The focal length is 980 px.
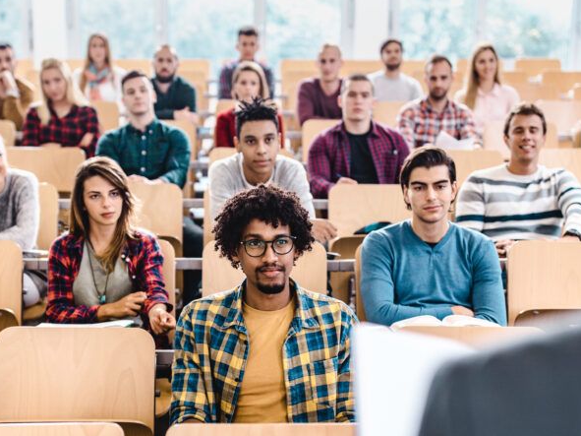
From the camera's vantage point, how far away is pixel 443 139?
604 centimetres

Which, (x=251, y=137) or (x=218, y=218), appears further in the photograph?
(x=251, y=137)

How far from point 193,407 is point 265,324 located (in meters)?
0.31

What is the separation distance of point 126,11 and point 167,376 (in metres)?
8.43

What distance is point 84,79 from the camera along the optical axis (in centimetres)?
789

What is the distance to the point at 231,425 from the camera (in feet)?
6.80

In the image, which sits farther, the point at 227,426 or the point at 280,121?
the point at 280,121

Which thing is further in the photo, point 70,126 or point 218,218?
point 70,126

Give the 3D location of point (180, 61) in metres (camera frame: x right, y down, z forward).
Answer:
(-1.14, -1.61, 10.12)

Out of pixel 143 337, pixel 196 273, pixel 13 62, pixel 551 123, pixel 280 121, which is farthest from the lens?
pixel 13 62

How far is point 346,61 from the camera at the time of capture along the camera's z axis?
9.89 metres

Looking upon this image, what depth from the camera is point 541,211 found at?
431 cm

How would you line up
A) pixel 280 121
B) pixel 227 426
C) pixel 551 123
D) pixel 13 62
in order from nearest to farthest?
pixel 227 426, pixel 280 121, pixel 551 123, pixel 13 62

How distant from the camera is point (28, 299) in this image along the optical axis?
389 cm

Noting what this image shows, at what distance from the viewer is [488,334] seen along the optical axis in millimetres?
2477

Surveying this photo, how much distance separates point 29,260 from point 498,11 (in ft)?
27.4

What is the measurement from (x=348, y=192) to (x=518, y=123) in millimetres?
791

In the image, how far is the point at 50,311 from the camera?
3456 millimetres

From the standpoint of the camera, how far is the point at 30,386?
2613 millimetres

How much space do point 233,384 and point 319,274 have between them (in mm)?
896

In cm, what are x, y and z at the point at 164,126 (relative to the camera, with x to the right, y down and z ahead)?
(-71, -52, 553)

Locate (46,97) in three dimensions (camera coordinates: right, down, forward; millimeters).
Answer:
(-1534, -755, 6125)

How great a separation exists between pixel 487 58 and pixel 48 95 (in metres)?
3.06
